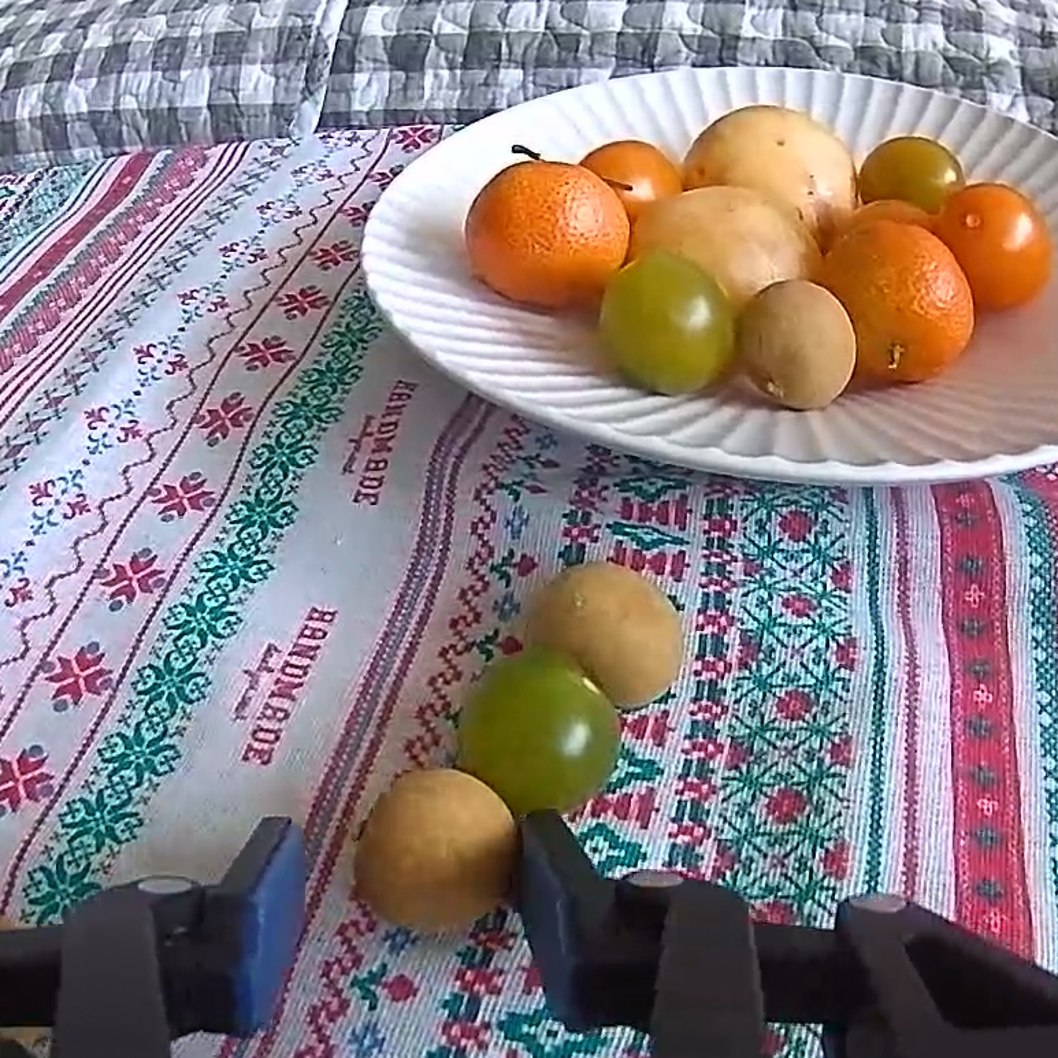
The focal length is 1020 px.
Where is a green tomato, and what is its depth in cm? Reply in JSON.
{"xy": [539, 728], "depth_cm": 16.3}
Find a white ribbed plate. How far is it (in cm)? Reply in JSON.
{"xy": [1057, 377], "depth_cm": 18.5}
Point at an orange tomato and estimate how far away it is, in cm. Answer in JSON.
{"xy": [997, 234], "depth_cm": 19.7}
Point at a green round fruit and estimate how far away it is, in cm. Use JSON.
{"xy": [920, 173], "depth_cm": 23.1}
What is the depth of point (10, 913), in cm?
17.8
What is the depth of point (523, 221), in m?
0.220
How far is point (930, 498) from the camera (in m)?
0.194
